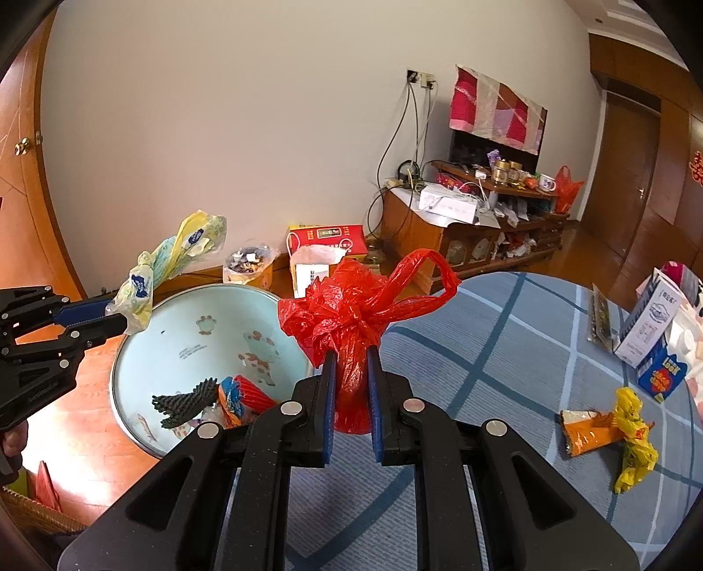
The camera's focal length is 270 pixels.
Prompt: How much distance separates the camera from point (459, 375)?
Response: 8.4 inches

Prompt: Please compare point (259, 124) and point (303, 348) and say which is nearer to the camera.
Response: Point (303, 348)

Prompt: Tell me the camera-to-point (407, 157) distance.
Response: 52.4 inches

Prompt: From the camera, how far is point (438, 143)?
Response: 52.6 inches

